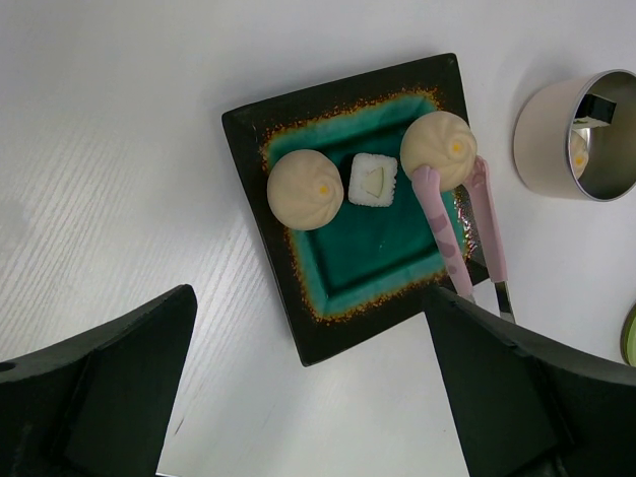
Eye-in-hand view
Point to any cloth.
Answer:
Not visible
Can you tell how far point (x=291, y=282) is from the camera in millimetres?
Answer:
306 mm
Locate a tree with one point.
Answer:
Not in view
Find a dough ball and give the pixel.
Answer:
(x=439, y=149)
